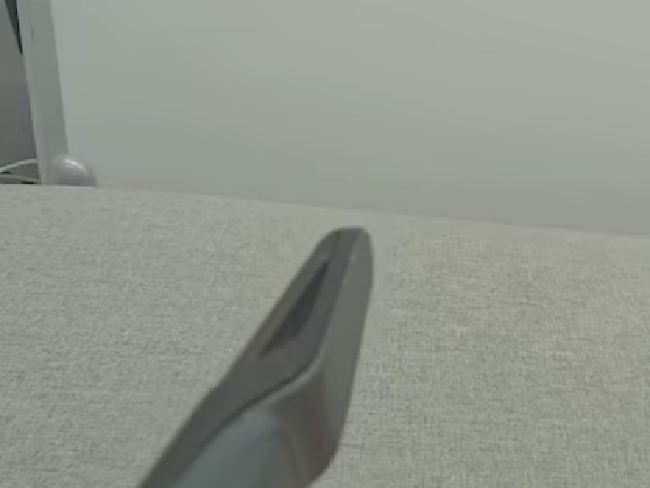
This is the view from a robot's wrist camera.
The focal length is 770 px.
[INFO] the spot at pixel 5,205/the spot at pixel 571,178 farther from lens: The spot at pixel 571,178.
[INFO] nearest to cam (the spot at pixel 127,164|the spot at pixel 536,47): The spot at pixel 536,47.
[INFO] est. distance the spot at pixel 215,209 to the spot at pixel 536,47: 31.9 cm.
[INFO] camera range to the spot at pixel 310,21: 65.5 cm.
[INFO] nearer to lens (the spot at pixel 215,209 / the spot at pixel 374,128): The spot at pixel 215,209.
